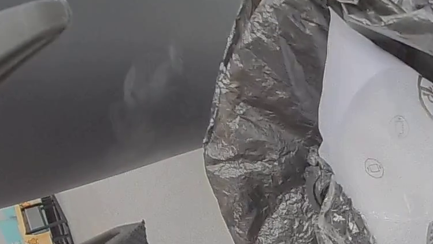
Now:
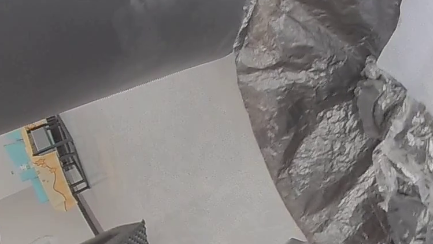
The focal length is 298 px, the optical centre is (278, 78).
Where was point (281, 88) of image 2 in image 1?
[241, 176]
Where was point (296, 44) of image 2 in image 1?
[250, 139]
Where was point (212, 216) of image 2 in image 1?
out of view
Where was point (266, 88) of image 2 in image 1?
[229, 177]
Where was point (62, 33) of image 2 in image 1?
[62, 123]
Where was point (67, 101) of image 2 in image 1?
[64, 181]
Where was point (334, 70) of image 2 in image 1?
[286, 160]
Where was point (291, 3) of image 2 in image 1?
[244, 107]
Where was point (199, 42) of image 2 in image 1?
[187, 131]
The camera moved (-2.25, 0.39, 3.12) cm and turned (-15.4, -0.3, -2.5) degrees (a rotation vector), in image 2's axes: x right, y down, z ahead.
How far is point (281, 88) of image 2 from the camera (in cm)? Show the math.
Match in image 1: (241, 176)
Lens distortion: small
Without the rotation = (241, 176) rotated by (15.4, 0.3, 2.5) degrees = (242, 91)
Parallax in x = 242 − 281 = -39 px
Pixels from centre = 242 − 278 = -36 px
Depth = (focal length × move right − pixels from centre × move ahead) / parallax = (298 × (-2.25) − (-36) × 3.12) / (-39) = (-670.5 − (-112.32)) / (-39) = -558.18 / (-39) = 14.3 cm
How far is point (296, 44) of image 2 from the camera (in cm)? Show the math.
Match in image 1: (250, 139)
Lens distortion: small
Without the rotation = (250, 139) rotated by (15.4, 0.3, 2.5) degrees = (251, 57)
Parallax in x = 251 − 296 = -45 px
Pixels from centre = 251 − 278 = -27 px
Depth = (focal length × move right − pixels from centre × move ahead) / parallax = (298 × (-2.25) − (-27) × 3.12) / (-45) = (-670.5 − (-84.24)) / (-45) = -586.26 / (-45) = 13.0 cm
